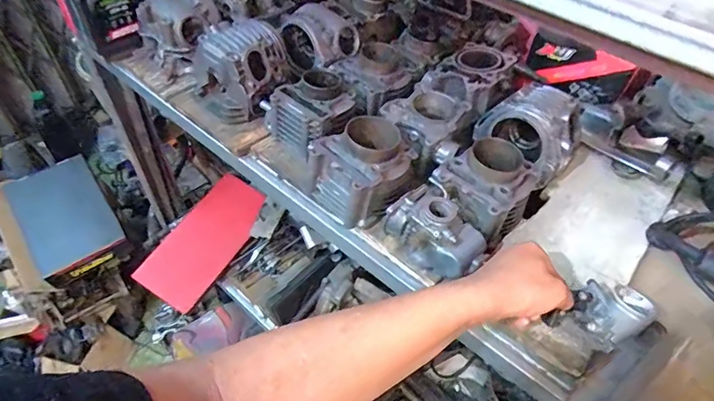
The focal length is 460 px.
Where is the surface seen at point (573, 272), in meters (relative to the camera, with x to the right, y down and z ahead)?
(0.265, 0.089, 0.562)

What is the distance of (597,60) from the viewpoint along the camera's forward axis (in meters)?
0.710

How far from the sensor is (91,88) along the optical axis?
220.1cm

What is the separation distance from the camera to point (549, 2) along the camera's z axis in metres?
0.243

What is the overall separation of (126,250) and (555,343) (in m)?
1.320

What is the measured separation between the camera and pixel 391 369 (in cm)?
38.1

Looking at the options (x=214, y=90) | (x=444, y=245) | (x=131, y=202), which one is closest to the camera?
(x=444, y=245)

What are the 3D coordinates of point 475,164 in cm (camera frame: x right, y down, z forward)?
(14.9, -4.5, 57.4)

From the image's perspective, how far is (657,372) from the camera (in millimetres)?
405

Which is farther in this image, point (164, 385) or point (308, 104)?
point (308, 104)

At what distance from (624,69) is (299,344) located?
64.8 centimetres

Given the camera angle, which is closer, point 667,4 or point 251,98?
point 667,4

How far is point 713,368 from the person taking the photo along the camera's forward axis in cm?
49.2

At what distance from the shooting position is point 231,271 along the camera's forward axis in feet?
3.720

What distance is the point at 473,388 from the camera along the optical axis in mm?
1012

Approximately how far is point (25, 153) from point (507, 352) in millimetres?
2007

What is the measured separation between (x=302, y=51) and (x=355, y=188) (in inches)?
13.38

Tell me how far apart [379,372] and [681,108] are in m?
0.567

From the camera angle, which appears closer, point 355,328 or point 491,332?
point 355,328

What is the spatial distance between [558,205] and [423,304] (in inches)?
13.26

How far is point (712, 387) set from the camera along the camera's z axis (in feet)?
1.562

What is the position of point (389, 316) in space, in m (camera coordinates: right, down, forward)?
(0.028, 0.099, 0.389)

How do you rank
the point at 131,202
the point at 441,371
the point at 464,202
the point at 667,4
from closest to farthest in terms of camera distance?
the point at 667,4, the point at 464,202, the point at 441,371, the point at 131,202
